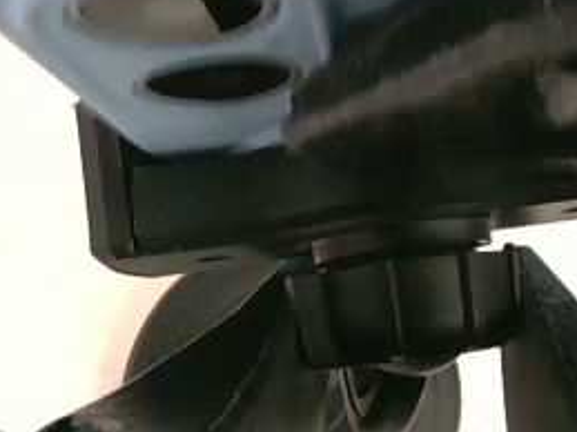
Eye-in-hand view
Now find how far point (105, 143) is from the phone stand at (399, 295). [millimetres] 43
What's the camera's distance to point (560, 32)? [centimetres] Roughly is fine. 6
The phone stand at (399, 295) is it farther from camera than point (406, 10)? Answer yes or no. Yes
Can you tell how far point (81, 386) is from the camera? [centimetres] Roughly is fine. 30
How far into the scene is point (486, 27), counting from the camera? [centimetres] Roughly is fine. 7
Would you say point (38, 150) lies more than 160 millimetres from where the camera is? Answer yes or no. Yes
